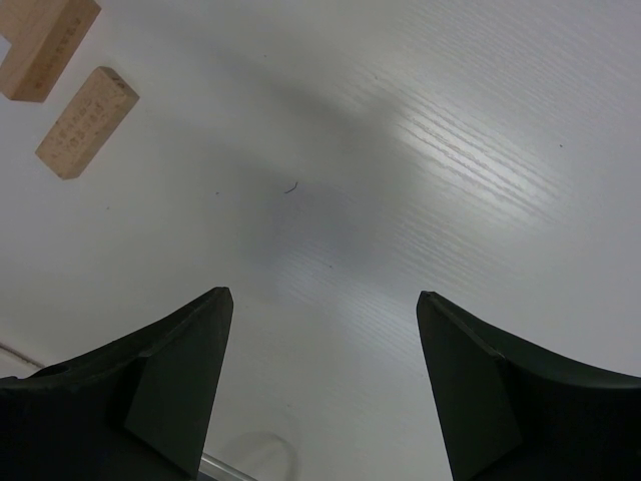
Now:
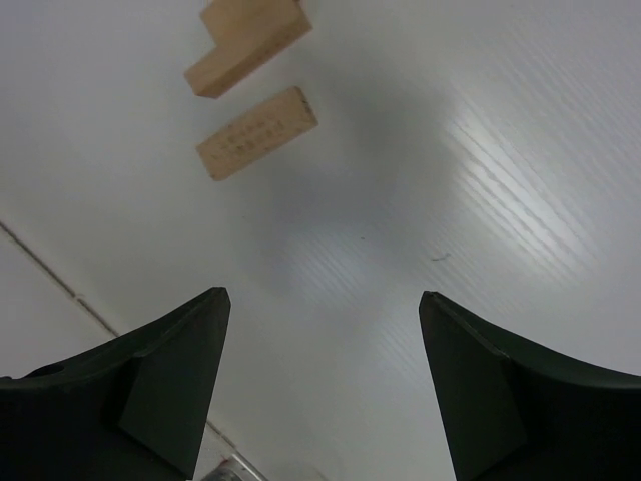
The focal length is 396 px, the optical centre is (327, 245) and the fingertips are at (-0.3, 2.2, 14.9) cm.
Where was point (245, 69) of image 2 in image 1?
[52, 64]
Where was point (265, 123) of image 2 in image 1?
[86, 109]
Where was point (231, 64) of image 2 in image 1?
[30, 60]
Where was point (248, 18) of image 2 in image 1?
[32, 12]
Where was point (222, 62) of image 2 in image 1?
[21, 60]
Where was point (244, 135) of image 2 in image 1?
[73, 126]
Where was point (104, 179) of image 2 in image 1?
out of view
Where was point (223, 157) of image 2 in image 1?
[62, 153]
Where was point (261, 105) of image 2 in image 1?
[78, 93]
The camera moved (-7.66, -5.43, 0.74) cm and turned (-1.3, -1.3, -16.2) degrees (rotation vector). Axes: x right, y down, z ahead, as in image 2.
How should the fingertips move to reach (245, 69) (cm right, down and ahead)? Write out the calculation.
Same point in image 1: (52, 64)
Lens distortion: small
With the camera's turn undone = (52, 64) rotated by (1.3, 1.3, 16.2) degrees = (124, -13)
Shift in x = 124 - 245 = -121 px
Pixels from centre = 124 - 327 = -203 px
Depth = (focal length * move right - pixels from centre * move ahead) / shift = (396 * (-7.66) - (-203) * 0.74) / (-121) = (-3033.36 - (-150.22)) / (-121) = -2883.14 / (-121) = 23.8 cm
Right of the camera = (x - centre x) * depth / focal length = (245 - 327) * 23.8 / 396 = -4.9 cm
Down from the camera = (y - centre y) * depth / focal length = (69 - 245) * 23.8 / 396 = -10.6 cm
From the fingertips = (right, down, depth) - fingertips = (-4.9, -10.6, 23.8) - (-0.3, 2.2, 14.9) = (-4.6, -12.8, 8.9) cm
Is that point where the fingertips would close? no
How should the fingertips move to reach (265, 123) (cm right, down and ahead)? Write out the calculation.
Same point in image 1: (86, 109)
Lens distortion: small
With the camera's turn undone = (86, 109) rotated by (1.3, 1.3, 16.2) degrees = (144, 40)
Shift in x = 144 - 265 = -121 px
Pixels from centre = 144 - 327 = -183 px
Depth = (focal length * move right - pixels from centre * move ahead) / shift = (396 * (-7.66) - (-183) * 0.74) / (-121) = (-3033.36 - (-135.42)) / (-121) = -2897.94 / (-121) = 23.9 cm
Right of the camera = (x - centre x) * depth / focal length = (265 - 327) * 23.9 / 396 = -3.7 cm
Down from the camera = (y - centre y) * depth / focal length = (123 - 245) * 23.9 / 396 = -7.4 cm
From the fingertips = (right, down, depth) - fingertips = (-3.7, -7.4, 23.9) - (-0.3, 2.2, 14.9) = (-3.4, -9.6, 9.0) cm
Is that point where the fingertips would close? no
